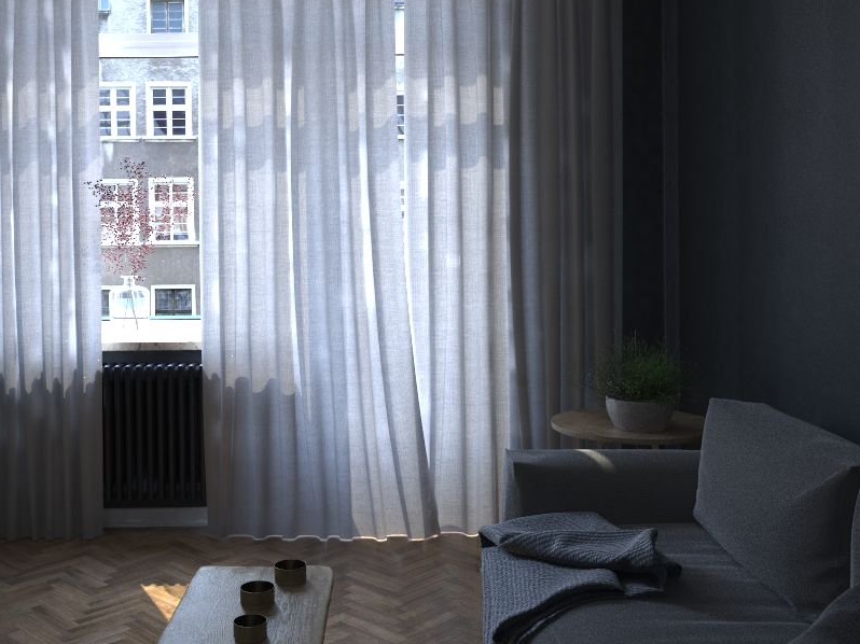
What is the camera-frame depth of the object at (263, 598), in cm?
196.6
